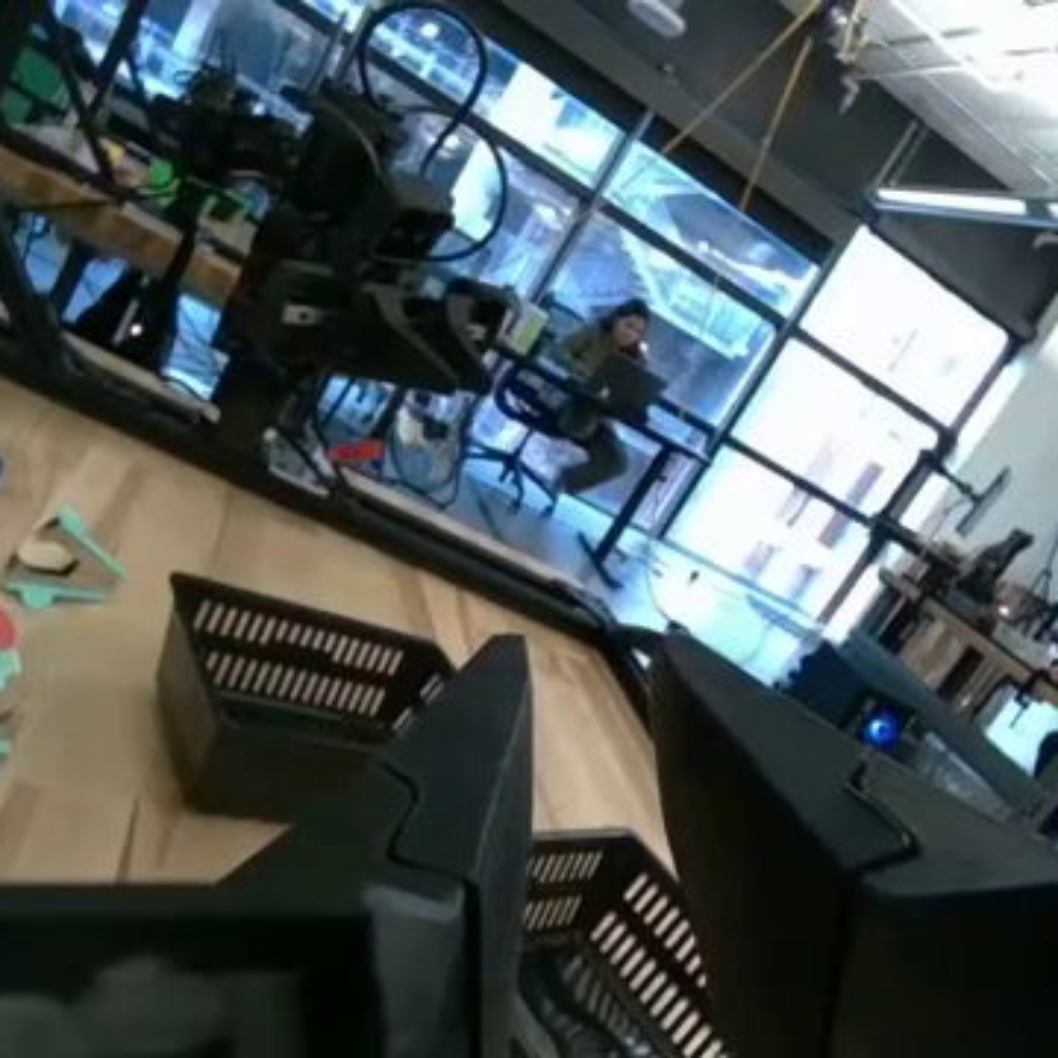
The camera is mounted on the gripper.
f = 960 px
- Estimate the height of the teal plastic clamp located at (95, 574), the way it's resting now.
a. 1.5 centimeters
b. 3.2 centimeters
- b
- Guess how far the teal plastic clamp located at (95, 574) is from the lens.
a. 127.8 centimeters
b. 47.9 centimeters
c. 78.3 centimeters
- b
